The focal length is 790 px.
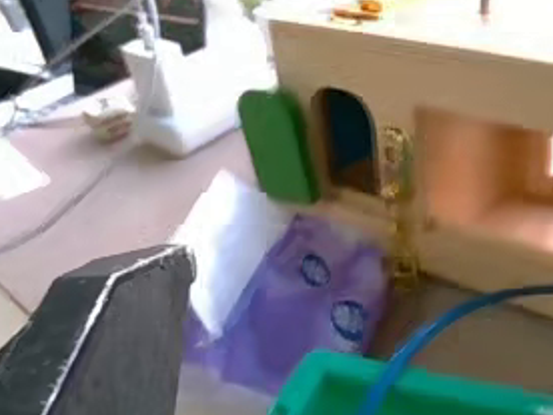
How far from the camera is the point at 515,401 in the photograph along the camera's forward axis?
0.266 meters

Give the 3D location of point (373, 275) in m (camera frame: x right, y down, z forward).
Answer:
(0.053, 0.037, 0.425)

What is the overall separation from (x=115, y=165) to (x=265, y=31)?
1.050 feet

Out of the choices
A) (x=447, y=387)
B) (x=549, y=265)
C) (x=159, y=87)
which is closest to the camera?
(x=447, y=387)

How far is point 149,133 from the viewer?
67.4cm

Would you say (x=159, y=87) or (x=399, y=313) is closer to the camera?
(x=399, y=313)

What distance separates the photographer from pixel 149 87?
2.175 ft

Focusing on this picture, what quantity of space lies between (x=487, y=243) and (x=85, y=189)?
400 millimetres

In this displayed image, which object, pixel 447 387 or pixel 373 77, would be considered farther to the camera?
pixel 373 77

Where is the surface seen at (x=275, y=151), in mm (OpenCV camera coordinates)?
(0, -31, 456)

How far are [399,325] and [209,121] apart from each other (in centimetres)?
29.6

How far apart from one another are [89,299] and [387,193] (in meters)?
0.354

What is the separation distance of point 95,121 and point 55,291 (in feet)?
2.386

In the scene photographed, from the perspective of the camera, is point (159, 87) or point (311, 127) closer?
point (311, 127)

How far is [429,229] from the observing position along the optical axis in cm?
41.1

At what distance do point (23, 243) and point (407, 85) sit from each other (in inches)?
14.78

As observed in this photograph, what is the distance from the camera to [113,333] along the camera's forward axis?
0.078 m

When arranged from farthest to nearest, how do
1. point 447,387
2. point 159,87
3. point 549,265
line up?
point 159,87
point 549,265
point 447,387

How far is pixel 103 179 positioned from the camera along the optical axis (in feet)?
2.333

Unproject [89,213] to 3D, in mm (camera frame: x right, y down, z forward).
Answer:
(-147, 6, 662)

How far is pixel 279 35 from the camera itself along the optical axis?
436 millimetres

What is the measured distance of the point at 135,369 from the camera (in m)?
0.082

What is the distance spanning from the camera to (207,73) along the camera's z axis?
68.4 cm
